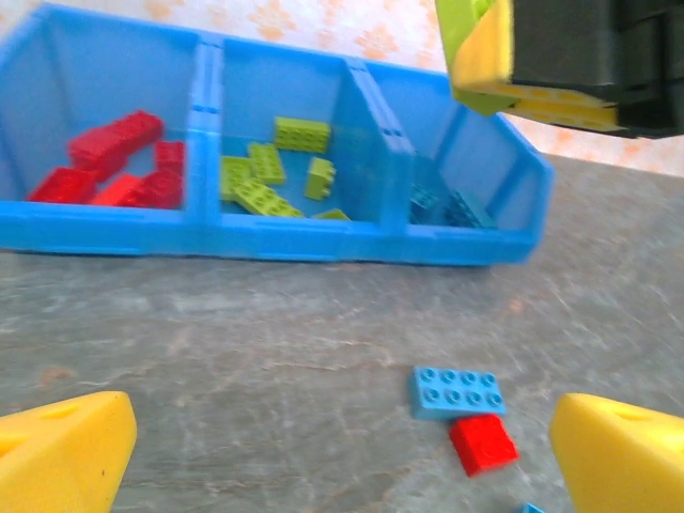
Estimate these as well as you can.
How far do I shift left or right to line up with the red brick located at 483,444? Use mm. 93 millimetres right.
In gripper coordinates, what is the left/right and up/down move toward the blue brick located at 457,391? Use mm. Move the gripper 81 millimetres right and 141 millimetres down.
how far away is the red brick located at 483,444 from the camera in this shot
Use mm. Maybe 273 millimetres.
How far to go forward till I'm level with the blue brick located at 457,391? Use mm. Around 156 millimetres to go.
